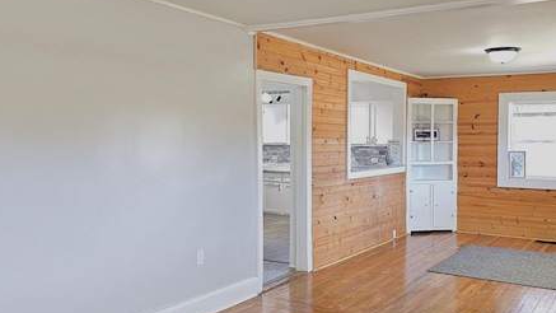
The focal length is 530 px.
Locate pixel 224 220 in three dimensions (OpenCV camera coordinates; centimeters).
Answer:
(-44, 53, 442)

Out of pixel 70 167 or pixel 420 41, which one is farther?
pixel 420 41

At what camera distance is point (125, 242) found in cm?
362

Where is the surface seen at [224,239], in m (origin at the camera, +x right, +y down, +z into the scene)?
(-0.44, 0.69, 4.42)

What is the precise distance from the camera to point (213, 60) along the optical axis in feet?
13.9

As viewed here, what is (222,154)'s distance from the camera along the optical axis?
4372mm

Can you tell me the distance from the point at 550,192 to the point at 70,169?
633 centimetres

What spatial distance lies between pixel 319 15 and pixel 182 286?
230 centimetres

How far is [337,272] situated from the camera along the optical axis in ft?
18.0

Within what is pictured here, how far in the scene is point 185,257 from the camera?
4.06 metres

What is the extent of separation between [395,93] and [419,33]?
9.54ft

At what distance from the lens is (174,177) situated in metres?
3.97

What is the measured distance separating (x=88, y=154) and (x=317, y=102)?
279 cm

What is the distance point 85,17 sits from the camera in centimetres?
332

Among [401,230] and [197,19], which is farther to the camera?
[401,230]

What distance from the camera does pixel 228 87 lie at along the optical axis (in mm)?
4396

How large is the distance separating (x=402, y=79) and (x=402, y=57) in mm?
1461

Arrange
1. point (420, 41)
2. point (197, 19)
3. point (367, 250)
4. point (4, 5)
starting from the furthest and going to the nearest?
point (367, 250) → point (420, 41) → point (197, 19) → point (4, 5)

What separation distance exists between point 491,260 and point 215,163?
3585 mm

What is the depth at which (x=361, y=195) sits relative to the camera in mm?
6438

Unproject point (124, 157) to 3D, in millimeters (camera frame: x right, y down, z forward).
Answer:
(-1013, 3, 3588)

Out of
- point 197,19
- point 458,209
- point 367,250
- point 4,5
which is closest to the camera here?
point 4,5

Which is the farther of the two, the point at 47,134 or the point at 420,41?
the point at 420,41
